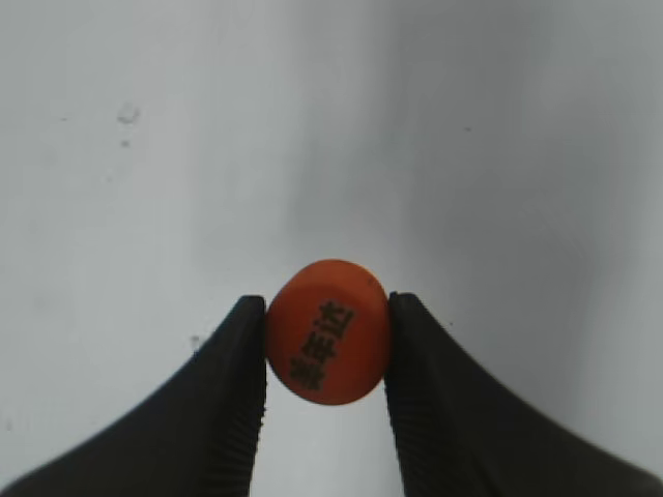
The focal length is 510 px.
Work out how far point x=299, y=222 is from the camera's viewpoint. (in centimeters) I'd say 17.1 centimeters.
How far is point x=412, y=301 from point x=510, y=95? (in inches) Straight line: 3.3 inches.
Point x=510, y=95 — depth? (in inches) It's about 6.3 inches away.
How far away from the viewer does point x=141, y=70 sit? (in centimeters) Roughly 16.9 centimeters from the viewpoint.
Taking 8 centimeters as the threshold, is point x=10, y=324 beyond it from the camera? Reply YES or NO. YES
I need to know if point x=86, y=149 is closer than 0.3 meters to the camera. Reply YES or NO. YES
